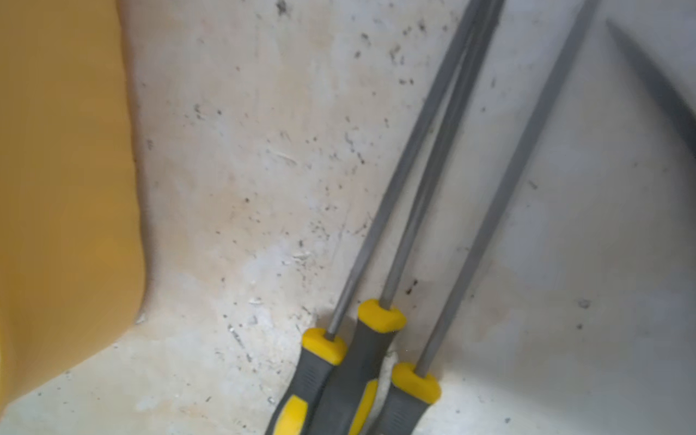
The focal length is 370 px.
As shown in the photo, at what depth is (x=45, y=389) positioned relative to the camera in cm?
18.7

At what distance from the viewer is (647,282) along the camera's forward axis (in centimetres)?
10.2

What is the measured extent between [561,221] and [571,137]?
2.1 centimetres

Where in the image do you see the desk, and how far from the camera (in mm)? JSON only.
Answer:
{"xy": [240, 151], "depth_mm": 135}

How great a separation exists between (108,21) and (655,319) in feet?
0.632

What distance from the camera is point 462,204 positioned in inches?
4.50

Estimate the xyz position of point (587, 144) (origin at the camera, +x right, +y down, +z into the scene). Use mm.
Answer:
(64, -18, 104)

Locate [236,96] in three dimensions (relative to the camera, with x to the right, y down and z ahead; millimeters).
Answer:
(-39, -39, 133)

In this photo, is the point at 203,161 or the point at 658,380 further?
the point at 203,161

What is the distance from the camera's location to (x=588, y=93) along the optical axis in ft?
0.337

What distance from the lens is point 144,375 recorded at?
16.3cm

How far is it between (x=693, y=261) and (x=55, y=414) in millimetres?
285

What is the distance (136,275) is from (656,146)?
173 millimetres

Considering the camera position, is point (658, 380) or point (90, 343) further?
point (90, 343)

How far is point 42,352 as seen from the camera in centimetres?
10.3

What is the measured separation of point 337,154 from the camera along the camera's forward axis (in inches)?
4.91

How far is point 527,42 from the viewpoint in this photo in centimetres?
10.6
